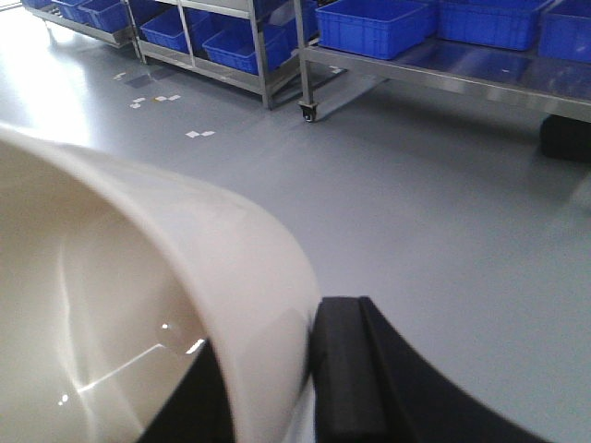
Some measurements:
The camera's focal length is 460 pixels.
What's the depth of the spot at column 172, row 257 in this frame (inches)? 3.6 inches
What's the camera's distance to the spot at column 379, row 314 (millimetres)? 116 millimetres
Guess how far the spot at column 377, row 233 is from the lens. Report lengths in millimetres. 1588 millimetres
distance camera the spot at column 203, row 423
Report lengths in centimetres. 7.7 centimetres
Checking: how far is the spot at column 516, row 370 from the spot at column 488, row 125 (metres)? 1.297 metres
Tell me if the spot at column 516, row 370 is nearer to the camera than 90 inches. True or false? True
